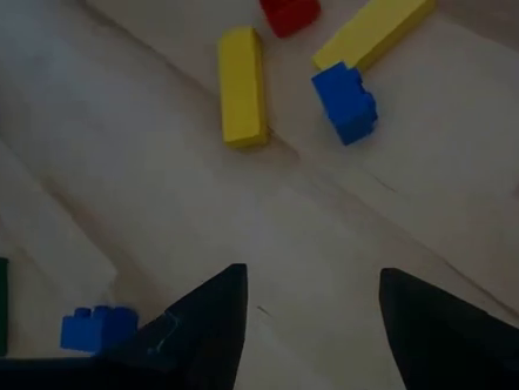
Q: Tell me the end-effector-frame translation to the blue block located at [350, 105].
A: Right by 2.3 cm / up by 3.9 cm / forward by 10.4 cm
